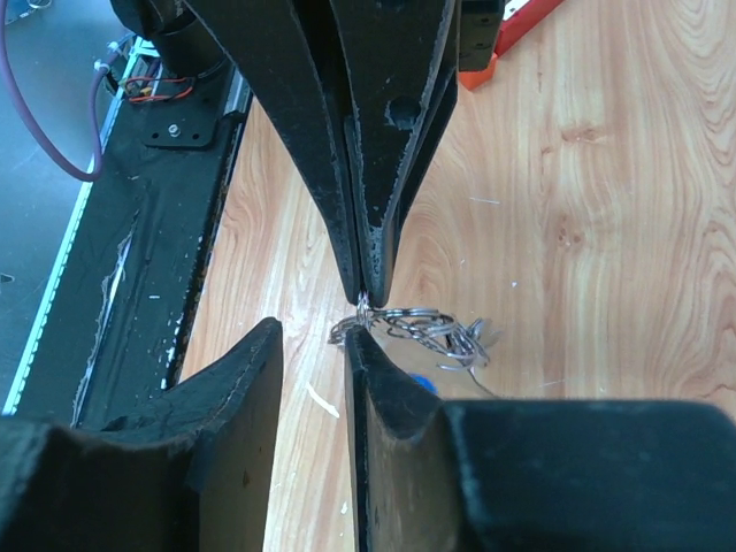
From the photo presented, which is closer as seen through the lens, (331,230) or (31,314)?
(331,230)

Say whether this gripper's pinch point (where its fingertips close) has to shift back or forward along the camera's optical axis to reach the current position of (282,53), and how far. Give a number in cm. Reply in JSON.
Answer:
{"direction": "back", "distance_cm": 4.9}

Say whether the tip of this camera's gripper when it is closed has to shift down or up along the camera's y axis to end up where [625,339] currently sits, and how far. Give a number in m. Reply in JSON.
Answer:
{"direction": "down", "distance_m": 0.026}

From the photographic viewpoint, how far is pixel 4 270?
0.41 m

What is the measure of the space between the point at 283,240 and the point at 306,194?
0.145 feet

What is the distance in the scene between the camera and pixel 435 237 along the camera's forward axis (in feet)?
1.26

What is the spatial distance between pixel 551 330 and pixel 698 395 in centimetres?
9.5

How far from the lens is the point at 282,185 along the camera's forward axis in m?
0.41

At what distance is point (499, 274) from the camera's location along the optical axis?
1.213ft

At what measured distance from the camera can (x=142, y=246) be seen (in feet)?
1.32

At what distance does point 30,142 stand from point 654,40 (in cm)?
57.3

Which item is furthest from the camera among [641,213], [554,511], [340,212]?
[641,213]

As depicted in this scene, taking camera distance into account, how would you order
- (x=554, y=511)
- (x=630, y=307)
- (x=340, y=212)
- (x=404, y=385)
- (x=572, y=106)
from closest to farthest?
1. (x=554, y=511)
2. (x=404, y=385)
3. (x=340, y=212)
4. (x=630, y=307)
5. (x=572, y=106)

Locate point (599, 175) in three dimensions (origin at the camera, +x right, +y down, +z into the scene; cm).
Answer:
(17.7, -7.7, 39.0)

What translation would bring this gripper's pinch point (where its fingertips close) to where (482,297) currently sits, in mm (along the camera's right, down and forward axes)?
(99, -2, 217)

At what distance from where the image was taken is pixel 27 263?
40.7cm

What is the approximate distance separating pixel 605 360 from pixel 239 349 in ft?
0.96

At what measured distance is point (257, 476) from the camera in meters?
0.11

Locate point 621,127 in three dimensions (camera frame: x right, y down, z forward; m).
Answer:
(0.200, -0.118, 0.403)

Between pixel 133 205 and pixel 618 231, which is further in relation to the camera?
pixel 133 205

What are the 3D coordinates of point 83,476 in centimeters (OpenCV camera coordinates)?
(-2.4, 1.7, 4.0)

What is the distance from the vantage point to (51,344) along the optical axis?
379 mm

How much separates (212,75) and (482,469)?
19.27 inches

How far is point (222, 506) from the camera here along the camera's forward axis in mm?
74

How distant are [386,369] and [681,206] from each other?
1.177ft

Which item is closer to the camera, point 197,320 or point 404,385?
point 404,385

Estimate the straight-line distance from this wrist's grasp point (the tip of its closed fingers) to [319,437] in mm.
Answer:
215
